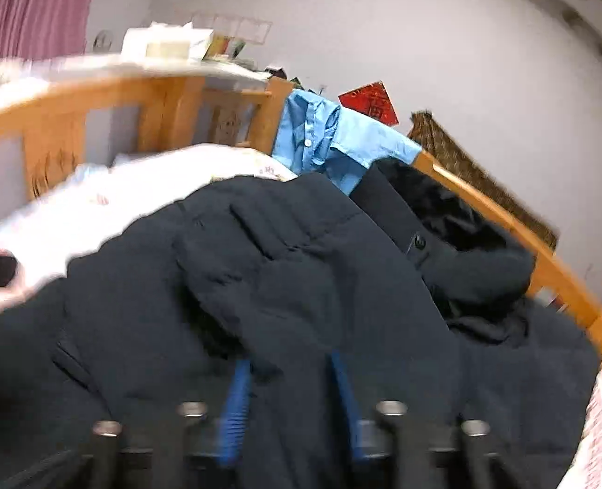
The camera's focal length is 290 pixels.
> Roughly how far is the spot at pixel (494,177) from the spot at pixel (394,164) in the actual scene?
about 6.3 feet
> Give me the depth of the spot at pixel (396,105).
about 5.9 feet
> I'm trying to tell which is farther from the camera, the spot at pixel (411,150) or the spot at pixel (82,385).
the spot at pixel (411,150)
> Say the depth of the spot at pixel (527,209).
about 5.4 feet
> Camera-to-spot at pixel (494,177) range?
about 5.6 feet
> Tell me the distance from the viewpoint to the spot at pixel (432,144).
about 5.9 feet
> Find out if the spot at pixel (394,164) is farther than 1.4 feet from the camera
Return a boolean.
false
